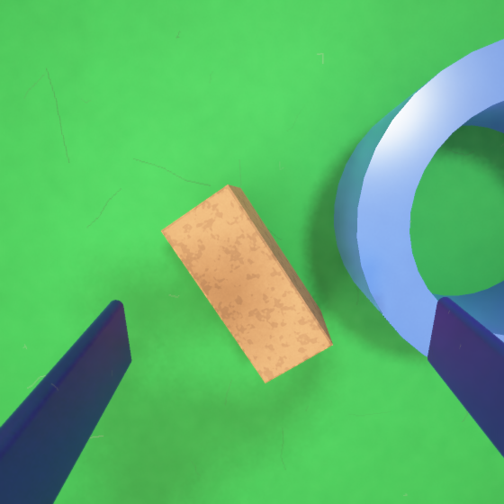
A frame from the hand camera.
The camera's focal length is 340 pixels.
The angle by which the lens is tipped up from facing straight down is 10 degrees.
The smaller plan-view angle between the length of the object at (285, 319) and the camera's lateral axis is 56 degrees.
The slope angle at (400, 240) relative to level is 0 degrees.
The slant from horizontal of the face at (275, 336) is 0 degrees.
